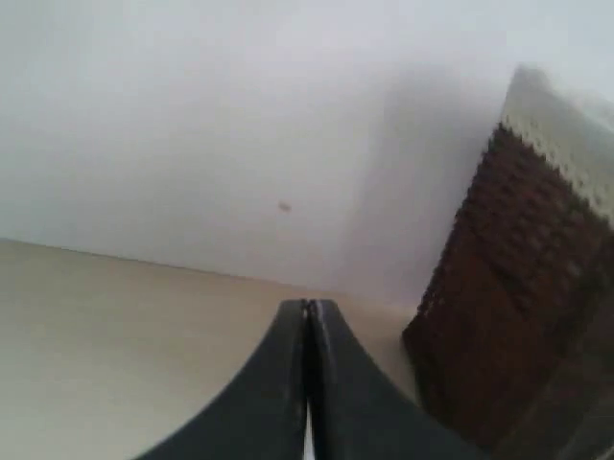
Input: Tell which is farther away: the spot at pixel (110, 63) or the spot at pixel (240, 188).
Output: spot at pixel (240, 188)
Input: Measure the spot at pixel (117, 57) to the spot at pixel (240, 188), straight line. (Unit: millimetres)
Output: 198
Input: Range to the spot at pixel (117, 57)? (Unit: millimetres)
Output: 498
